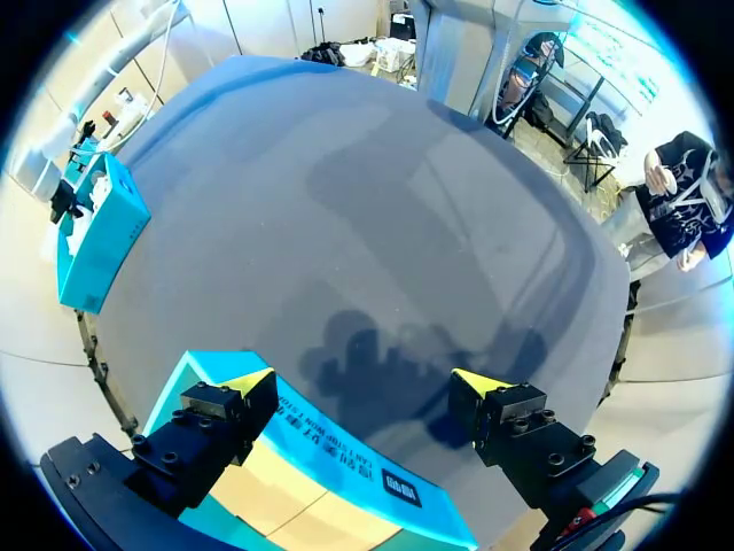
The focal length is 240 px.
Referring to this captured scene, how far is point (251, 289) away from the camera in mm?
332

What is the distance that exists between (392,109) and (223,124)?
1.380ft

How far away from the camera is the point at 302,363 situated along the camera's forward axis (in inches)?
12.06

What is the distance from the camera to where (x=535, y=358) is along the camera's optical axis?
0.302 metres

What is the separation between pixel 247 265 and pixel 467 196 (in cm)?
37.8

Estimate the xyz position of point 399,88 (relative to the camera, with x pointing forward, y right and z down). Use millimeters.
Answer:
(459, 87, -477)

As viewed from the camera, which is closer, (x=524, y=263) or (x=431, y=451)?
(x=431, y=451)

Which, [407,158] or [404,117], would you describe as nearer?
[407,158]

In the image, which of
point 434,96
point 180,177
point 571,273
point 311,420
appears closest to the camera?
point 311,420

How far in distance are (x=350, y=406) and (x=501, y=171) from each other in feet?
1.611

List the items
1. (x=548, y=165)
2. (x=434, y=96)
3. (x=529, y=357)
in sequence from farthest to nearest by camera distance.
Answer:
(x=548, y=165) > (x=434, y=96) > (x=529, y=357)

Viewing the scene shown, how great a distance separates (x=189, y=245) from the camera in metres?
0.354

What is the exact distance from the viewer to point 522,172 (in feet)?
1.286

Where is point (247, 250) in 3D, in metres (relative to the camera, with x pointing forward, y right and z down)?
(0.349, -0.185, -0.048)

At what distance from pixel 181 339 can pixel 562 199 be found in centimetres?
79.5

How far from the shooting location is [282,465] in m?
0.261

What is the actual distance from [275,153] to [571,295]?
0.623 meters

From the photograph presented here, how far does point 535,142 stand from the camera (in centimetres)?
143.6

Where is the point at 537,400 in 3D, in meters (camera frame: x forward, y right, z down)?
(0.060, 0.060, 0.041)

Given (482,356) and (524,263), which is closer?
(482,356)

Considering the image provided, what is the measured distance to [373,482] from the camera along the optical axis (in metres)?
0.186

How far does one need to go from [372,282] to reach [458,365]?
0.168m

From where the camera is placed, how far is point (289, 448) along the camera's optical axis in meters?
0.163
